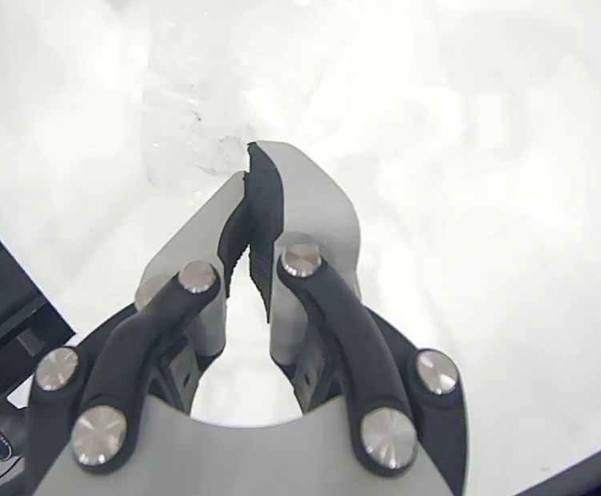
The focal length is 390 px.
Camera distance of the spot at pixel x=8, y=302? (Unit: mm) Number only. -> 579
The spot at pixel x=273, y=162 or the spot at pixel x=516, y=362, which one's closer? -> spot at pixel x=273, y=162
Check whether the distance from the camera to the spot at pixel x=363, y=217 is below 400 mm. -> Yes.
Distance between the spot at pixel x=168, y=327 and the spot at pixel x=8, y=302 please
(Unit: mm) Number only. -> 667
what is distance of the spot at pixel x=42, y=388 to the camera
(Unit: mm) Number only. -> 69
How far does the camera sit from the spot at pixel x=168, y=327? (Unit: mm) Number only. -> 78
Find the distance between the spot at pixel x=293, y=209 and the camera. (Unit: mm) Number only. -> 99
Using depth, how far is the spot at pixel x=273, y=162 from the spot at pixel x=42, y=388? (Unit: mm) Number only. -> 74
